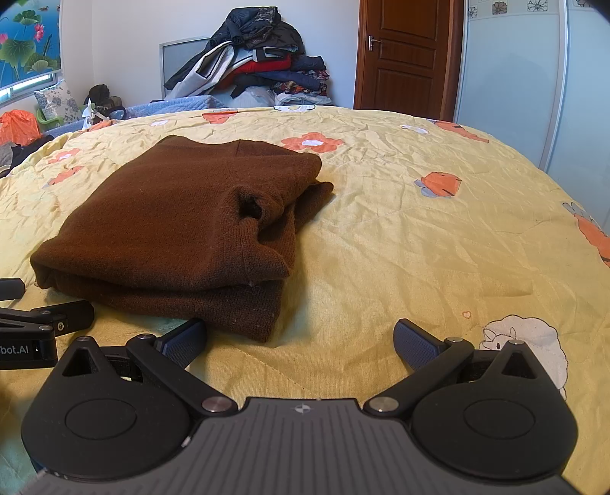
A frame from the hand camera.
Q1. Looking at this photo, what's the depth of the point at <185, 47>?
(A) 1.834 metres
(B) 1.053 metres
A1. (A) 1.834 metres

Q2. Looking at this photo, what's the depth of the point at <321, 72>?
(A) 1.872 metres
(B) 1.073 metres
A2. (A) 1.872 metres

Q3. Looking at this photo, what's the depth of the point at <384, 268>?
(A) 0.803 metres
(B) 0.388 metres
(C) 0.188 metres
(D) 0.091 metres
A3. (C) 0.188 metres

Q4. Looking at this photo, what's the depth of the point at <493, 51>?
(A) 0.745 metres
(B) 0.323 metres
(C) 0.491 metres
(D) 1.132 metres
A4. (A) 0.745 metres

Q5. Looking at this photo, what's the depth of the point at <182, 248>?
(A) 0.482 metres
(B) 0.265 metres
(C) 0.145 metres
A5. (C) 0.145 metres

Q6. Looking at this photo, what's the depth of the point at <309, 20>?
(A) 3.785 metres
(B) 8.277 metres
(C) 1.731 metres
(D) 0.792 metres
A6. (C) 1.731 metres

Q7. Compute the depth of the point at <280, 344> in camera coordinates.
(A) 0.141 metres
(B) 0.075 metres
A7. (A) 0.141 metres

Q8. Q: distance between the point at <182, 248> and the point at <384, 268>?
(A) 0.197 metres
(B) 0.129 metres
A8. (B) 0.129 metres

